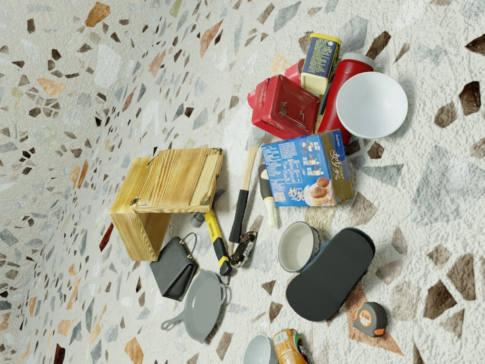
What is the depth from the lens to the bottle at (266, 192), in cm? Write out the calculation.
Edges: (260, 165), (274, 228)
True size across the line of sight ≈ 16.9 cm
Size in pixels = √((274 − 260)² + (228 − 165)²) = 65 px
Focal length ≈ 460 px
Distance = focal length × true size / size in pixels = 460 × 16.9 / 65 = 119.6 cm
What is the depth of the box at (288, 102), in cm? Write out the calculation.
Edges: (254, 94), (314, 124)
True size across the line of sight ≈ 17.3 cm
Size in pixels = √((314 − 254)² + (124 − 94)²) = 67 px
Distance = focal length × true size / size in pixels = 460 × 17.3 / 67 = 118.8 cm
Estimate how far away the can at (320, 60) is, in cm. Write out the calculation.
Edges: (327, 34), (312, 92)
True size across the line of sight ≈ 14.8 cm
Size in pixels = √((327 − 312)² + (92 − 34)²) = 60 px
Distance = focal length × true size / size in pixels = 460 × 14.8 / 60 = 113.5 cm
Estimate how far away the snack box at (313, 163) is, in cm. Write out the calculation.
Edges: (268, 181), (347, 164)
True size across the line of sight ≈ 18.3 cm
Size in pixels = √((347 − 268)² + (181 − 164)²) = 81 px
Distance = focal length × true size / size in pixels = 460 × 18.3 / 81 = 103.9 cm
